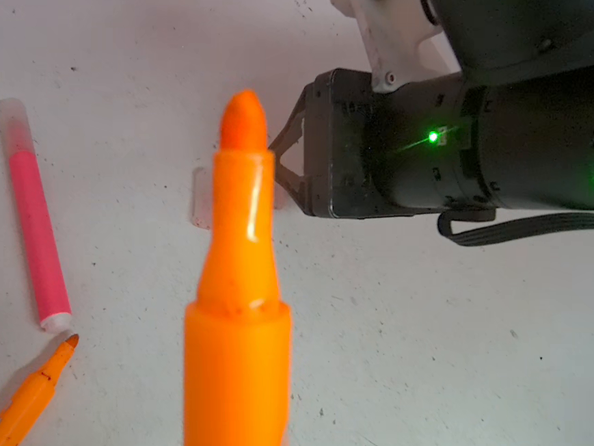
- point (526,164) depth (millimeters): 184
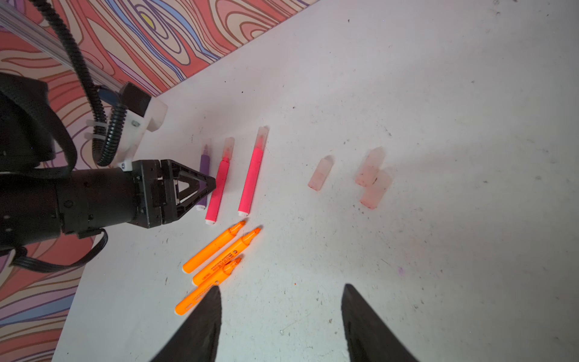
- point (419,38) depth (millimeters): 251
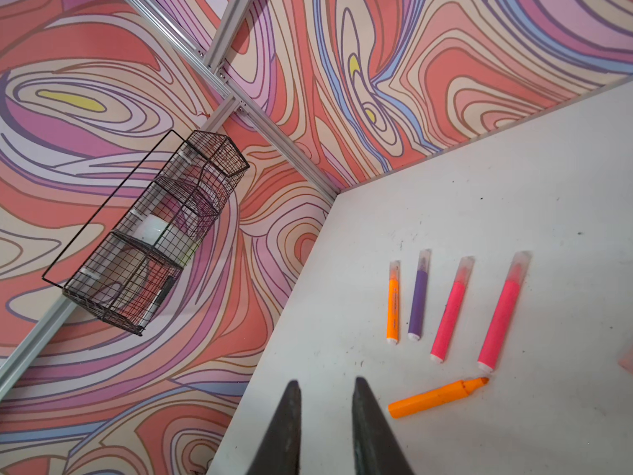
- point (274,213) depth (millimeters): 779
